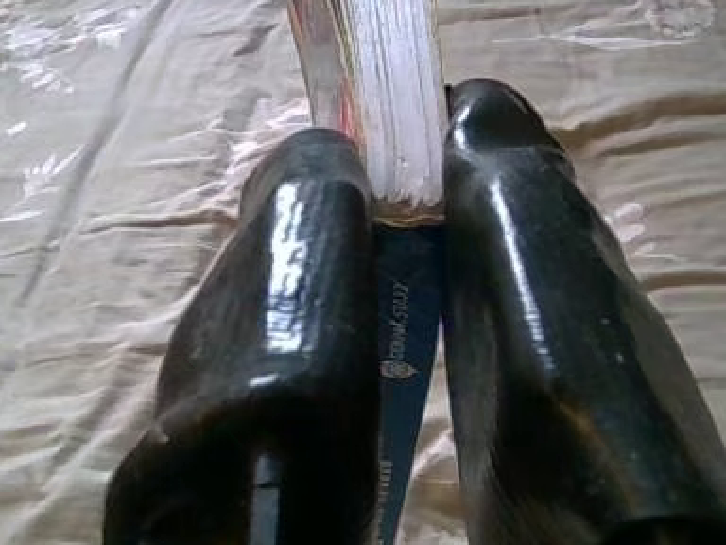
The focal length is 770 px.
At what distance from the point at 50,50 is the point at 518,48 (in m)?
0.517

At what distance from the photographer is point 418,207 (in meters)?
0.082

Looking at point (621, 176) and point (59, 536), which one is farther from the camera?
point (621, 176)

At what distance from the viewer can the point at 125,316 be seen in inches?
22.02

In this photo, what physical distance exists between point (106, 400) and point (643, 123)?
448 mm

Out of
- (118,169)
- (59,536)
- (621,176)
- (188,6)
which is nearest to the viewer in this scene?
(59,536)

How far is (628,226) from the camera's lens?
1.745 feet

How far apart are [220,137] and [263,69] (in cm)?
9.9

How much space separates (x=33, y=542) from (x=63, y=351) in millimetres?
141

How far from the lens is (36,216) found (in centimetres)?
65.3

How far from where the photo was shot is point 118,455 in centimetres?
48.4

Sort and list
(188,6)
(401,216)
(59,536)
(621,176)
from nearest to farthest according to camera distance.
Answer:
1. (401,216)
2. (59,536)
3. (621,176)
4. (188,6)

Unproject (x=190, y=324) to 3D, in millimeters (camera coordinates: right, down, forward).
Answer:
(-17, 5, 76)

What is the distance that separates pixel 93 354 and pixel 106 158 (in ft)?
0.735

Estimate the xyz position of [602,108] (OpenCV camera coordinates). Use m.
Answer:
(0.193, -0.132, 0.603)

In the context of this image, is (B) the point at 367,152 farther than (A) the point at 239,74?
No

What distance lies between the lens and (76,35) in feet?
2.763

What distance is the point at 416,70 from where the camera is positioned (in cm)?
8.5

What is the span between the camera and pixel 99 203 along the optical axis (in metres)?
0.650

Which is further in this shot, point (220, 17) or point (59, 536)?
point (220, 17)

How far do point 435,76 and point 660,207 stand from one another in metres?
0.495

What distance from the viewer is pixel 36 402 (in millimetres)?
523

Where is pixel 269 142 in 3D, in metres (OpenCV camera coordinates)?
(-0.083, -0.113, 0.657)
